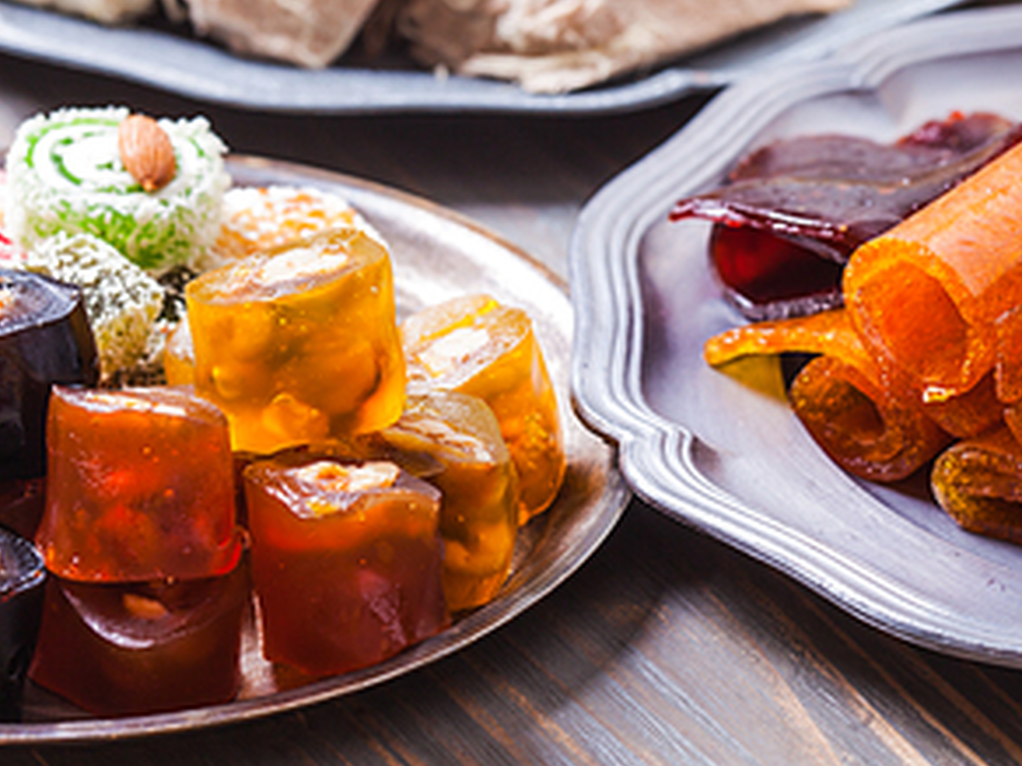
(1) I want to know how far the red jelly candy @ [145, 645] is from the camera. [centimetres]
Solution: Depth: 38.5 centimetres.
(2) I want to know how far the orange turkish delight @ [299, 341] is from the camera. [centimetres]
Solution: Depth: 40.3 centimetres.
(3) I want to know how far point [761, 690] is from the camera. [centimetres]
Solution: Depth: 41.4 centimetres.
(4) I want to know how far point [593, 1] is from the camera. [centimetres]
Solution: Depth: 58.2 centimetres.
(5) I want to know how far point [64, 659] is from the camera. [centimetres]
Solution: Depth: 39.6 centimetres.
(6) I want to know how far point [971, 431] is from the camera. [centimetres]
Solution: Depth: 42.9 centimetres.
